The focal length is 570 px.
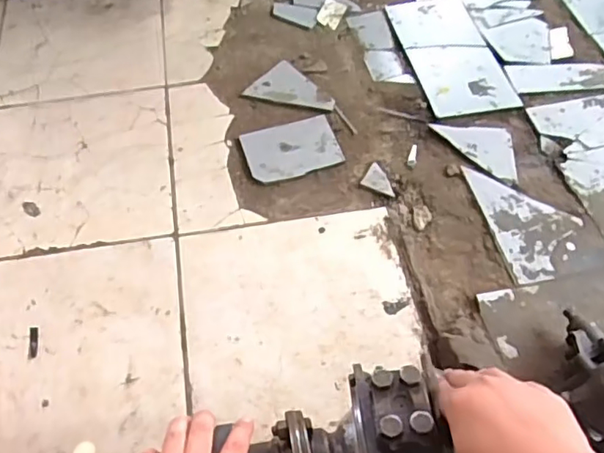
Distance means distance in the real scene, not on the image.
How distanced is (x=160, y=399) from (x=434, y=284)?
19.49 inches

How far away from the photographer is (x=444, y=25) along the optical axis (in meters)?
1.27

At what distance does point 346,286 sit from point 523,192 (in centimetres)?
37.8

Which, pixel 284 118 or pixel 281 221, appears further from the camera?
pixel 284 118

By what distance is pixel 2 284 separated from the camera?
3.125 ft

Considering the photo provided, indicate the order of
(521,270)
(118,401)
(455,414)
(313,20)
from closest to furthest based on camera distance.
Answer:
1. (455,414)
2. (118,401)
3. (521,270)
4. (313,20)

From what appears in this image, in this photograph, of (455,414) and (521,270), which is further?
(521,270)

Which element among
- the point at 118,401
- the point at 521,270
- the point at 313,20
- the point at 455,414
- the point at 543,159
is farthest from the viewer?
the point at 313,20

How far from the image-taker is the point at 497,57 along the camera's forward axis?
4.010 feet

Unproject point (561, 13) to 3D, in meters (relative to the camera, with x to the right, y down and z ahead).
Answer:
(0.573, -0.471, 1.289)

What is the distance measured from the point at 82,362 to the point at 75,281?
0.484ft

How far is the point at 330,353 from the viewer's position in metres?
0.92

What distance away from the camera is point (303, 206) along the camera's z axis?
1056 millimetres

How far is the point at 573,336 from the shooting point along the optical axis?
87.2cm

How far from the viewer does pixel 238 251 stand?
99.4cm

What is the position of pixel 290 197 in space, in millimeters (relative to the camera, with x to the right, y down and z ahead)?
(-22, -54, 1062)

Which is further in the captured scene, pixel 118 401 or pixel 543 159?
pixel 543 159

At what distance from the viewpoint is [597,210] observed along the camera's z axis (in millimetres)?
1038

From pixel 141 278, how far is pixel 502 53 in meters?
0.87

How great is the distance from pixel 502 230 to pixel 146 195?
651 mm

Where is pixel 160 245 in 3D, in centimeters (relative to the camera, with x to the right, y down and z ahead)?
(-25.6, 3.5, 100.9)

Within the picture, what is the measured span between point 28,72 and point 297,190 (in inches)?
25.52

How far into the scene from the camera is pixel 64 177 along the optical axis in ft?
3.48
